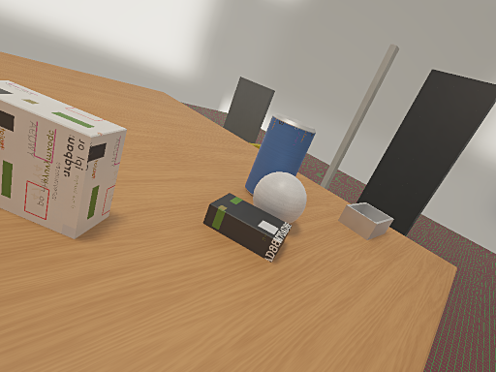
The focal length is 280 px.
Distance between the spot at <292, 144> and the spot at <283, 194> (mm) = 88
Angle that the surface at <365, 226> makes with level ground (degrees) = 90
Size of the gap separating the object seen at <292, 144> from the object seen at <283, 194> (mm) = 15
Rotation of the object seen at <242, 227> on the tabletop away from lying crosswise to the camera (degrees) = 23
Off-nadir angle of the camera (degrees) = 70
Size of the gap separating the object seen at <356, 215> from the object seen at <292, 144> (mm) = 96
